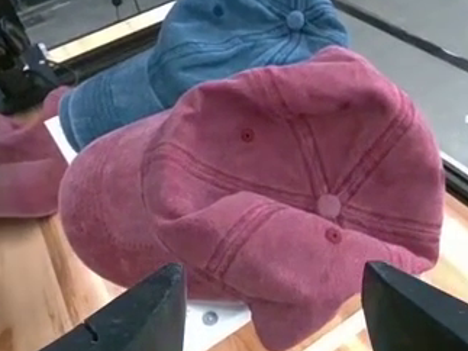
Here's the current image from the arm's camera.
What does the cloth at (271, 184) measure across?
About 21.5 centimetres.

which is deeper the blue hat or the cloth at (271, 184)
The blue hat.

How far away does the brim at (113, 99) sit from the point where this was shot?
About 39.2 centimetres.

